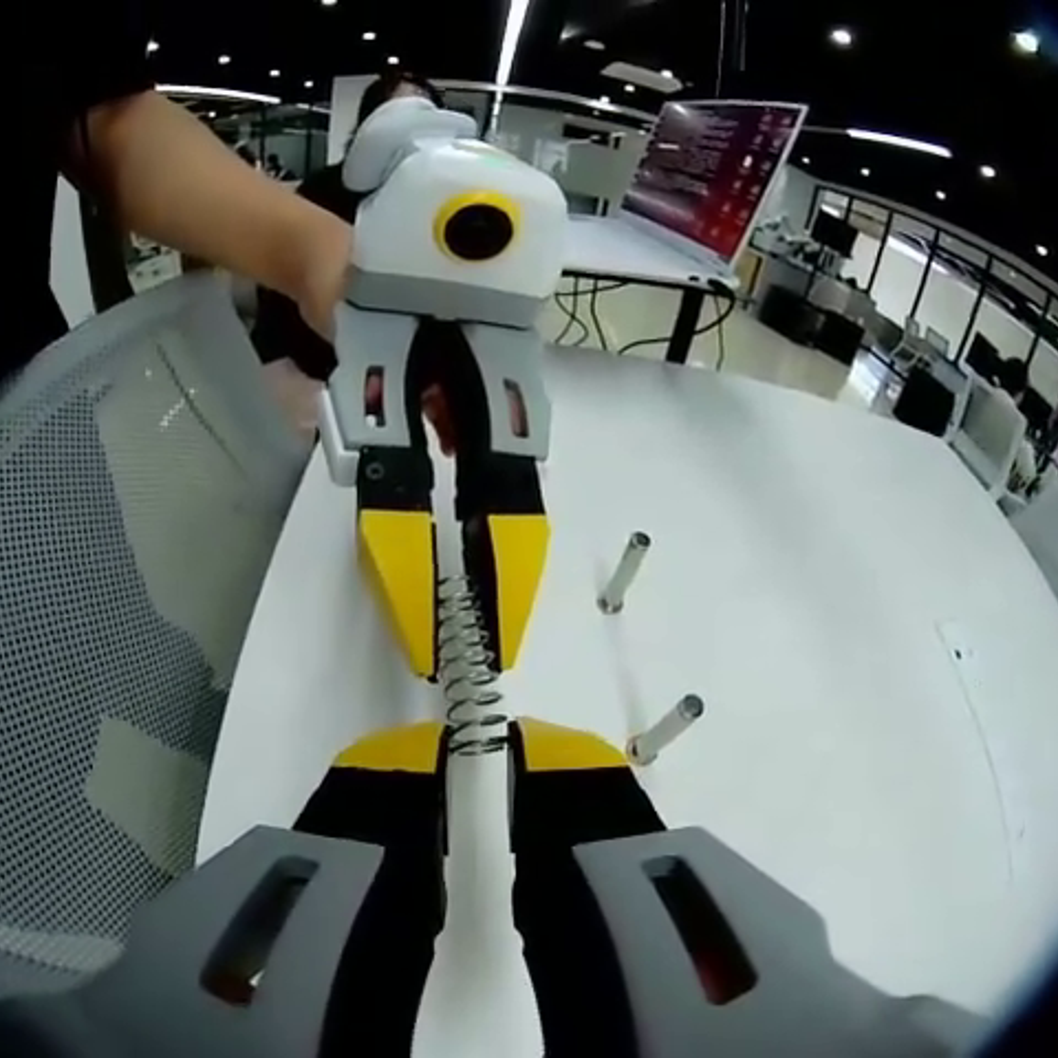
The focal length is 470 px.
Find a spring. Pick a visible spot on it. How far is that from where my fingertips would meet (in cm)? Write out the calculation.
Where the fingertips would meet: at (479, 733), depth ≈ 12.5 cm
Spring: at (468, 677), depth ≈ 12.9 cm
Ahead = object depth − fingertip depth = 12.9 − 12.5 = 0.4 cm
Right of the fingertips ≈ -0.3 cm
Down from the fingertips ≈ -1.6 cm
Distance = √(ahead² + right² + down²) = √(0.4² + (-0.3)² + (-1.6)²) = 1.7 cm
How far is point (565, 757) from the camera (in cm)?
8.7
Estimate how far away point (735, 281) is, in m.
0.39
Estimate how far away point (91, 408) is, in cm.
18.2
